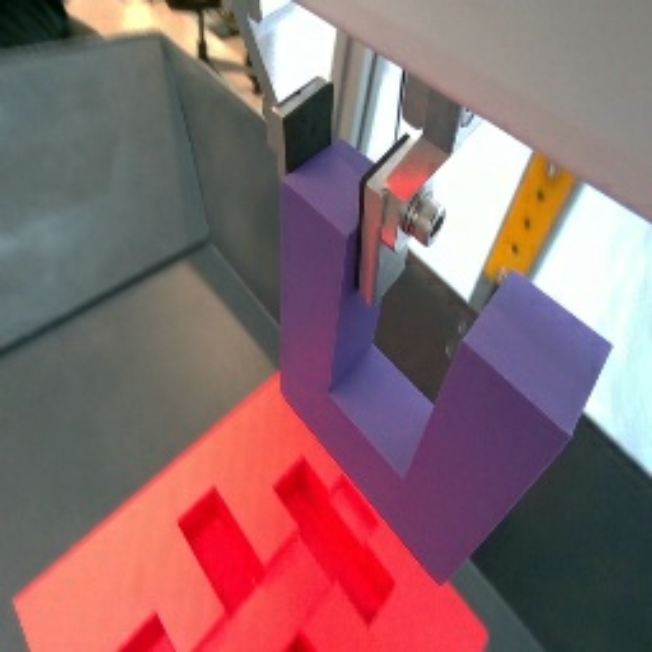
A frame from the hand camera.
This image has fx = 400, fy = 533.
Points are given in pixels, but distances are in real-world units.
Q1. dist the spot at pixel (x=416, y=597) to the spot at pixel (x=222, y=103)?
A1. Approximately 431 millimeters

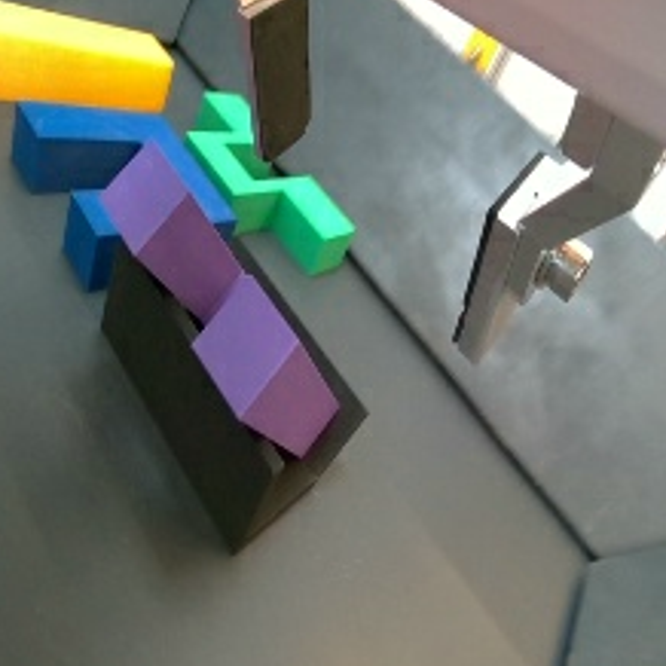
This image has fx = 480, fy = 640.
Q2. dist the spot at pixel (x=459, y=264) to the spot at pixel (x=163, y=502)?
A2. Approximately 294 millimeters

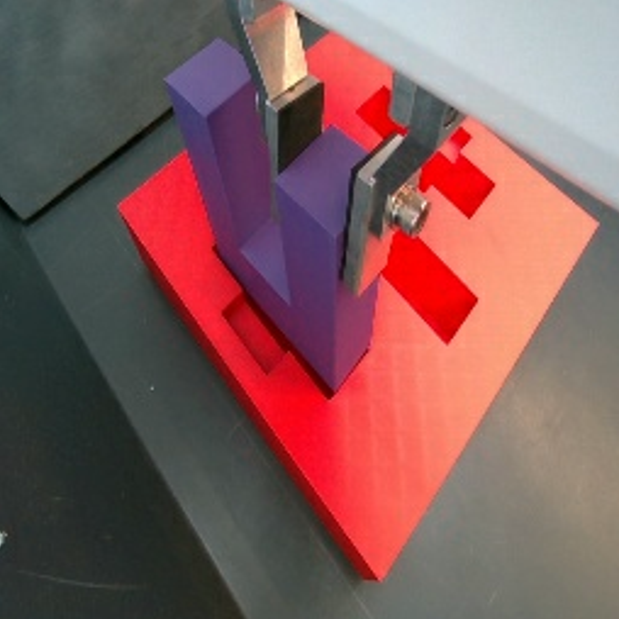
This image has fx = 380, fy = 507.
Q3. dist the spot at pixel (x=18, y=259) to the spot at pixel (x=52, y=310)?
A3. Approximately 39 millimeters

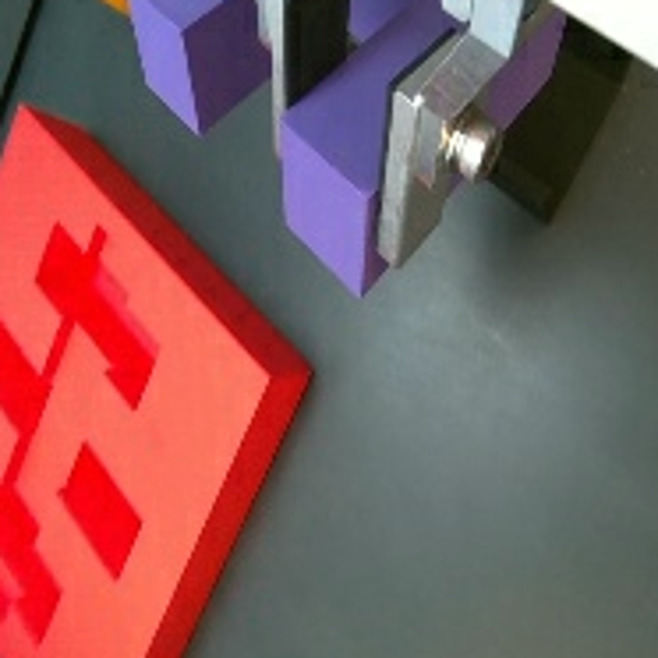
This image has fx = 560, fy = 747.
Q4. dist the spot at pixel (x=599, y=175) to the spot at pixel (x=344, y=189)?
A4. Approximately 175 millimeters

